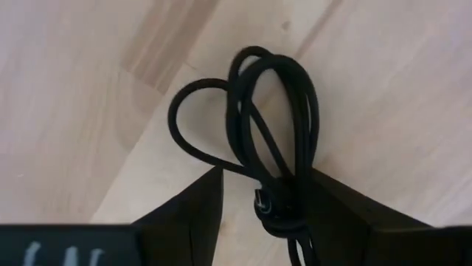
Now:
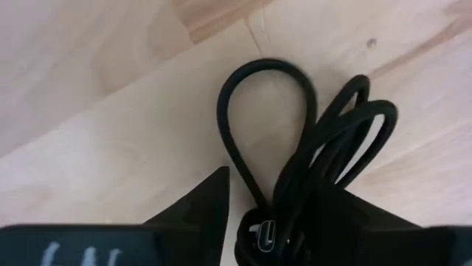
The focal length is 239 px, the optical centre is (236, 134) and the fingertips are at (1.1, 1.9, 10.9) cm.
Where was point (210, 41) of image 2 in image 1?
[171, 87]
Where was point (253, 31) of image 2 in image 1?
[195, 65]
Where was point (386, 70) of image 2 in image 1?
[307, 45]
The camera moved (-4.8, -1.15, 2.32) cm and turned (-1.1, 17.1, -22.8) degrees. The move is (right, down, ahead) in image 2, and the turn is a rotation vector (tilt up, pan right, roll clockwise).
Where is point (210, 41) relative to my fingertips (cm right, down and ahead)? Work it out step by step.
Same point in image 1: (171, 87)
Lens distortion: small
Without the rotation = (171, 87) rotated by (1.1, -17.1, 22.8) degrees = (116, 37)
Disparity in x = 116 - 210 = -94 px
Pixels from centre = 116 - 236 = -120 px
Depth = (focal length · move right - pixels from centre · move ahead) / disparity = (239 · (-4.8) - (-120) · 2.32) / (-94) = (-1147.2 - (-278.4)) / (-94) = -868.8 / (-94) = 9.2 cm
Right of the camera = (x - centre x) · depth / focal length = (210 - 236) · 9.2 / 239 = -1.0 cm
Down from the camera = (y - centre y) · depth / focal length = (41 - 134) · 9.2 / 239 = -3.6 cm
From the fingertips = (right, down, depth) - fingertips = (-1.0, -3.6, 9.2) - (1.1, 1.9, 10.9) = (-2.1, -5.5, -1.7) cm
Between the fingers? no
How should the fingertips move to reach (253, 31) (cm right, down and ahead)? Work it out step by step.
Same point in image 1: (195, 65)
Lens distortion: small
Without the rotation = (195, 65) rotated by (1.1, -17.1, 22.8) degrees = (152, 28)
Disparity in x = 152 - 253 = -101 px
Pixels from centre = 152 - 236 = -84 px
Depth = (focal length · move right - pixels from centre · move ahead) / disparity = (239 · (-4.8) - (-84) · 2.32) / (-101) = (-1147.2 - (-194.88)) / (-101) = -952.32 / (-101) = 9.4 cm
Right of the camera = (x - centre x) · depth / focal length = (253 - 236) · 9.4 / 239 = 0.7 cm
Down from the camera = (y - centre y) · depth / focal length = (31 - 134) · 9.4 / 239 = -4.1 cm
From the fingertips = (right, down, depth) - fingertips = (0.7, -4.1, 9.4) - (1.1, 1.9, 10.9) = (-0.4, -6.0, -1.5) cm
Between the fingers? no
